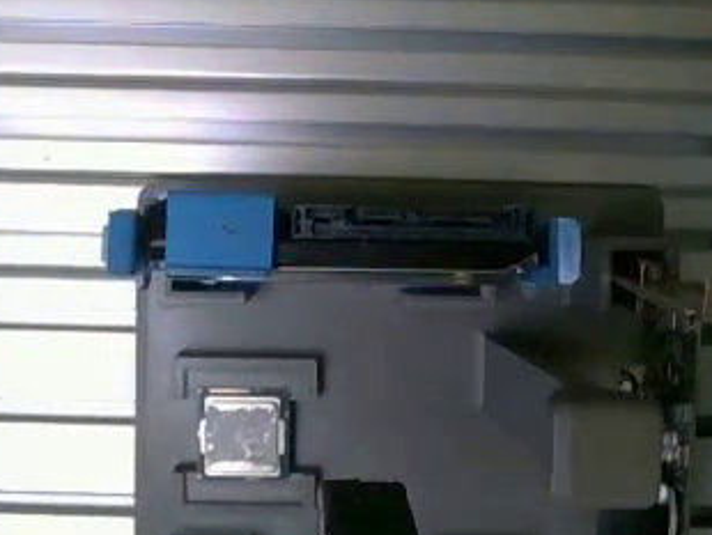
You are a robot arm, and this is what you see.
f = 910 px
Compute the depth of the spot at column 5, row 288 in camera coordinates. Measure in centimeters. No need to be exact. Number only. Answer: 37
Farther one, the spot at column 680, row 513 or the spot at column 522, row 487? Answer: spot at column 522, row 487
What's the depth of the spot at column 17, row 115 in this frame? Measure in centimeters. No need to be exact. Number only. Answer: 37
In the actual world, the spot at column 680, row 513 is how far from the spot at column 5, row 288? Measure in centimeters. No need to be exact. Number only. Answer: 27
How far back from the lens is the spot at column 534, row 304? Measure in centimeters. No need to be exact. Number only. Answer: 38
